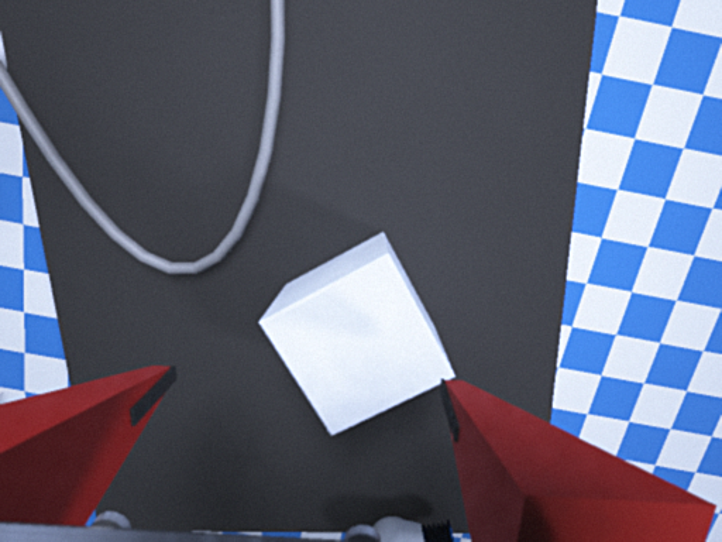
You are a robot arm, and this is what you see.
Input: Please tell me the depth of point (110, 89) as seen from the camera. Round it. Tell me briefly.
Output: Its depth is about 17 cm.
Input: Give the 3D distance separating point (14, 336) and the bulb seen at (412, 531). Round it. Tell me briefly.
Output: Just about 21 cm.
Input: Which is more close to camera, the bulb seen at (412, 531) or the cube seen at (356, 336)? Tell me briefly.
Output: The nearer one is the cube.
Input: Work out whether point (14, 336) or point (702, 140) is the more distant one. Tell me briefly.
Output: Looks like point (14, 336).
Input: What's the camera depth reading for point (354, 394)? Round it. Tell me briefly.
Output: Estimated at 14 cm.
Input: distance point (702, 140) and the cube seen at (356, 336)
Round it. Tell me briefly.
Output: About 16 cm, straight-line.
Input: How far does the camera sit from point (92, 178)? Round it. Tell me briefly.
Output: Its depth is about 17 cm.
